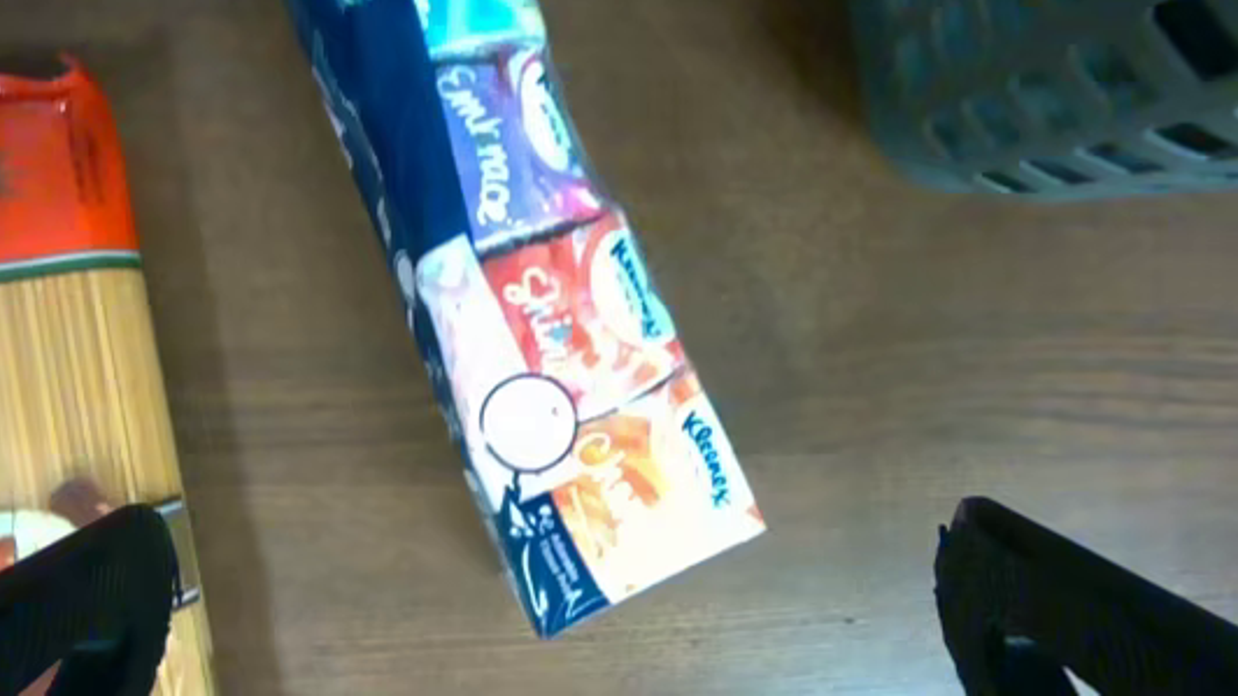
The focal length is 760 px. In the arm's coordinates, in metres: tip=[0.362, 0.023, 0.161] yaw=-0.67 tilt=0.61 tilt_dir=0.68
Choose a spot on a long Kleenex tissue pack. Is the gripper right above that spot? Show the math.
Long Kleenex tissue pack: pixel (601, 464)
Where the gripper would land: (505, 459)
Gap right in the picture ≈ 0.027 m
Gap up in the picture ≈ -0.002 m
Picture right, in the arm's axes = (cos(yaw), sin(yaw)) = (cos(-0.67), sin(-0.67)) = (0.784, -0.621)
Picture up, in the arm's axes = (-sin(yaw), cos(yaw)) = (0.621, 0.784)
Move = gap right × picture right + gap up × picture up = 0.027 × (0.784, -0.621) + (-0.002) × (0.621, 0.784) = (0.020, -0.018) m
Target = tip + move = (0.362, 0.023) + (0.020, -0.018) = (0.382, 0.005) m
Distance to move = √(0.020² + (-0.018)²) = 0.027 m
Lined up (within 0.02 m)? 0.027 ≥ 0.02, so no
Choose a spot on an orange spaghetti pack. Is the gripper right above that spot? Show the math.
Orange spaghetti pack: pixel (1, 413)
Where the gripper would land: (505, 459)
Gap right in the picture ≈ -0.141 m
Gap up in the picture ≈ 0.009 m
Picture right, in the arm's axes = (cos(yaw), sin(yaw)) = (cos(-0.67), sin(-0.67)) = (0.784, -0.621)
Picture up, in the arm's axes = (-sin(yaw), cos(yaw)) = (0.621, 0.784)
Move = gap right × picture right + gap up × picture up = -0.141 × (0.784, -0.621) + 0.009 × (0.621, 0.784) = (-0.105, 0.095) m
Target = tip + move = (0.362, 0.023) + (-0.105, 0.095) = (0.257, 0.118) m
Distance to move = √((-0.105)² + 0.095²) = 0.142 m
Lined up (within 0.02 m)? 0.142 ≥ 0.02, so no
